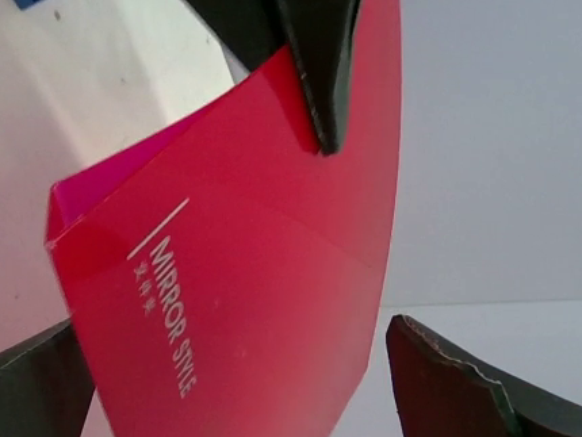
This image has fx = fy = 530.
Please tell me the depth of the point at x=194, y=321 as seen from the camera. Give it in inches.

about 5.6 in

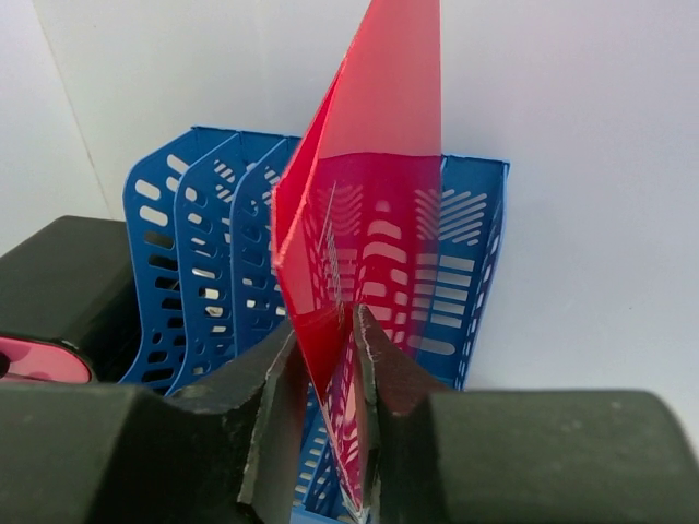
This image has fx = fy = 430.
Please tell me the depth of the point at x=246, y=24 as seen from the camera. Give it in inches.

about 17.7 in

